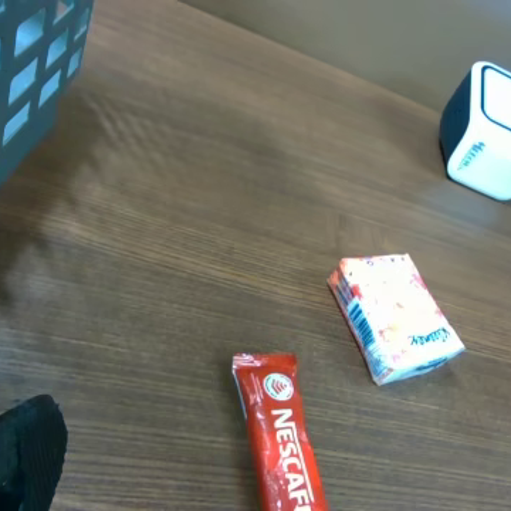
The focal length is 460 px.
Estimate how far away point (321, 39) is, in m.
0.54
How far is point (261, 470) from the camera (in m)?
0.19
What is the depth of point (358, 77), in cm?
56.7
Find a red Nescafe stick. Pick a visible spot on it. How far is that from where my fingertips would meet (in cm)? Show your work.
Where the fingertips would meet: pixel (298, 419), depth ≈ 9.5 cm
Red Nescafe stick: pixel (281, 463), depth ≈ 19.4 cm
Ahead = object depth - fingertip depth = 19.4 - 9.5 = 9.9 cm
Right of the fingertips ≈ -0.8 cm
Down from the fingertips ≈ 5.4 cm
Straight-line distance = sqrt(ahead^2 + right^2 + down^2) = sqrt(9.9^2 + (-0.8)^2 + 5.4^2) = 11.3 cm
